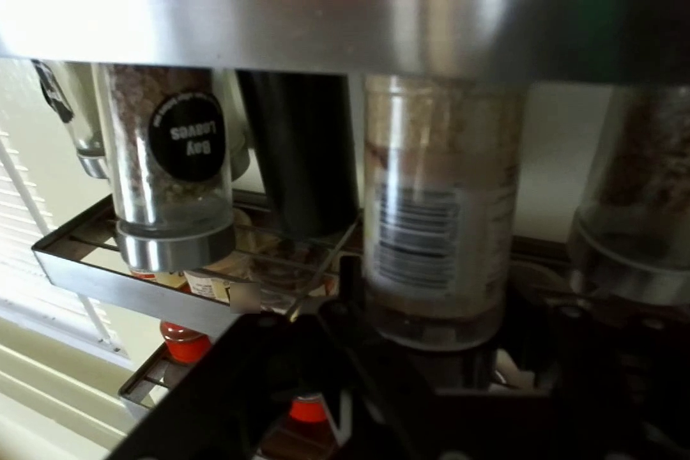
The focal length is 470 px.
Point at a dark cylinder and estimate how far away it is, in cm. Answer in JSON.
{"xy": [307, 160], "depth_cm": 17.1}
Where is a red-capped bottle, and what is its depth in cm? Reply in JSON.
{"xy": [185, 338], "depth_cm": 31.8}
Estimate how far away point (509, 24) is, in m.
0.092
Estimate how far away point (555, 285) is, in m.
0.201
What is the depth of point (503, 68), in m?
0.096
